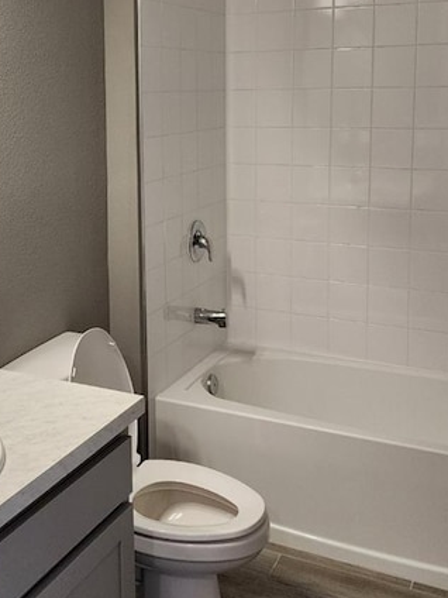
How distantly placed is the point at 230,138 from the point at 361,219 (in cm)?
62

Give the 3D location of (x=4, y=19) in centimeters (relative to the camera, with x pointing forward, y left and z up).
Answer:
(208, 59, 75)

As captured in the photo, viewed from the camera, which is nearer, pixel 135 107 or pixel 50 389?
pixel 50 389

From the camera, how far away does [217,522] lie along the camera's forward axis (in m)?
2.39

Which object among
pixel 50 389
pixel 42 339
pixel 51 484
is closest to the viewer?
pixel 51 484

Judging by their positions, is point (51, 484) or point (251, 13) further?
point (251, 13)

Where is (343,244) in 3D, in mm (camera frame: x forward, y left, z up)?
(3276, -467, 221)

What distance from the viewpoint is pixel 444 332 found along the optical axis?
320cm

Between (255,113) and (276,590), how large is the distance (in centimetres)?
174

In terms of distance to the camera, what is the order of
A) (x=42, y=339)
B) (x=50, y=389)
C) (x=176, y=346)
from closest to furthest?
1. (x=50, y=389)
2. (x=42, y=339)
3. (x=176, y=346)

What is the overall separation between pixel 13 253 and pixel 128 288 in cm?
56

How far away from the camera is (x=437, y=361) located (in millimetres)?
3239

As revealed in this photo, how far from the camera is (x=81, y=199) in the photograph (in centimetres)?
255

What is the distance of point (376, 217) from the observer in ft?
10.5

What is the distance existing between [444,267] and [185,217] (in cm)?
98

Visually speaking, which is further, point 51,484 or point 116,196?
point 116,196

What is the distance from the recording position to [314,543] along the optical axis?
2832 millimetres

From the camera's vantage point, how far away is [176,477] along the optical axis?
2.45 meters

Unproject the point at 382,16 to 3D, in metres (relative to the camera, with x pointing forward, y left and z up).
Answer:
(3.00, -0.60, 1.06)

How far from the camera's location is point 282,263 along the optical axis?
3.39 m

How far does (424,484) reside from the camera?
105 inches

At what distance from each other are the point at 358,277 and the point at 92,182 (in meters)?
1.20

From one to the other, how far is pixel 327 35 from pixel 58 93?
1.22 meters
